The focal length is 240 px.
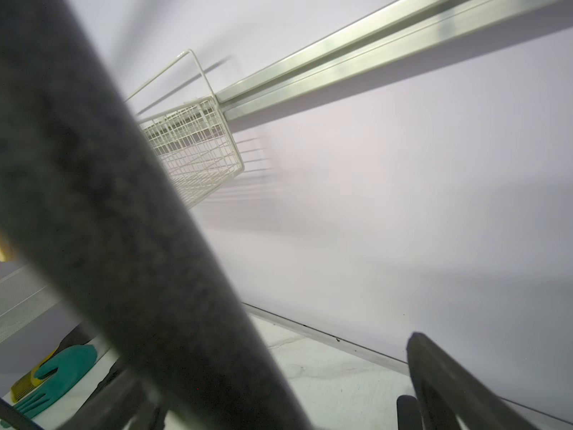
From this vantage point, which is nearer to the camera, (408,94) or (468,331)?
(408,94)

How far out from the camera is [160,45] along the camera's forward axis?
11.84 inches

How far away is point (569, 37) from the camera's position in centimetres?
13.1

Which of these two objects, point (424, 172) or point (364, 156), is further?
point (364, 156)

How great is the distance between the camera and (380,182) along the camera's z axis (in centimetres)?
24.1

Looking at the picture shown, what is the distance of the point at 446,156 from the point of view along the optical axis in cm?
19.6

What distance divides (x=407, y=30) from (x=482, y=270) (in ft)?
0.69

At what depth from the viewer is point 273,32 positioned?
21.8 centimetres

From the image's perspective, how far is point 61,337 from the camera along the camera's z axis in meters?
0.72

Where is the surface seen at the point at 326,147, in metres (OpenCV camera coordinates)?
(0.043, -0.067, 0.253)

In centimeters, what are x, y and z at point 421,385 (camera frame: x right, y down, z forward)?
(4.9, 5.8, 8.9)

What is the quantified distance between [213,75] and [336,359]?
420mm

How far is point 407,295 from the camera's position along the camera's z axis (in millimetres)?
299

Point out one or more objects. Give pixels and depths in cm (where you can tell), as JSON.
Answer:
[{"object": "wire basket", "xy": [192, 149]}, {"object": "green glove", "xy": [58, 372], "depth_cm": 58.3}]

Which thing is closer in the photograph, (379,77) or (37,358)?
(379,77)

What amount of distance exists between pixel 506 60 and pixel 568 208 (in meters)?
0.11

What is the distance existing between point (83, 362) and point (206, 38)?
724mm

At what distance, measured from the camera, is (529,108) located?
15.5 centimetres
